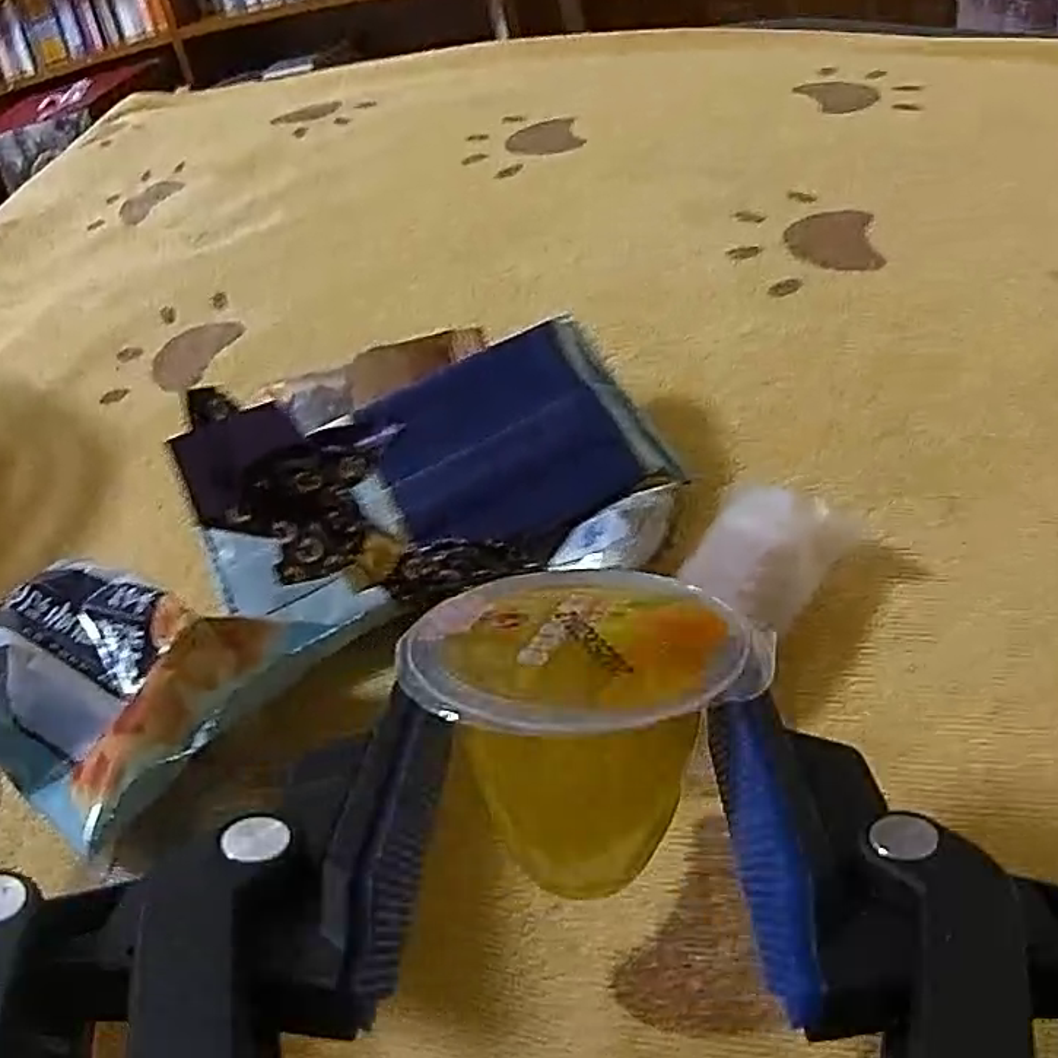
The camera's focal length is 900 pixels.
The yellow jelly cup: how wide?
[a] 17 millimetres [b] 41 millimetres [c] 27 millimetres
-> [b] 41 millimetres
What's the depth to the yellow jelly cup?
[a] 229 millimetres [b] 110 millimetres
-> [b] 110 millimetres
